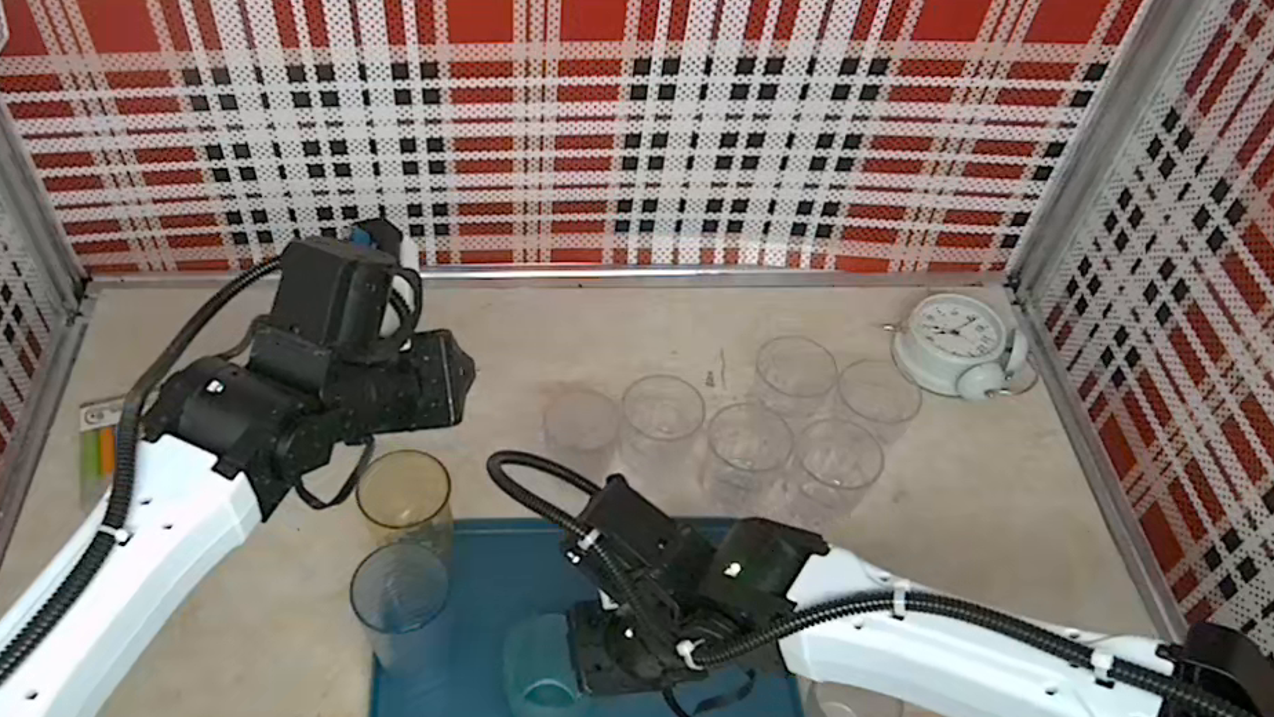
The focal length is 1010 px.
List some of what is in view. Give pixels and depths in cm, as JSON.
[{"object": "blue grey frosted cup", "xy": [423, 644], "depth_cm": 88.9}, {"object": "white alarm clock", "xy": [957, 344], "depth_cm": 110.8}, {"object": "clear glass", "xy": [873, 390], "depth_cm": 113.0}, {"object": "clear glass", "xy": [793, 370], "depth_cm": 110.8}]
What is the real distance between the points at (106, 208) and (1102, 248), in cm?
114.1
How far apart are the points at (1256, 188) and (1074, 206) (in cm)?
25.0
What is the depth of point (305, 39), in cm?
102.7
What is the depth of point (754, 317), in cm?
120.1
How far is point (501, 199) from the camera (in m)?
1.221
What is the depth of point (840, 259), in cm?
126.3
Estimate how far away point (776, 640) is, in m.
0.555
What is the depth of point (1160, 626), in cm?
99.2
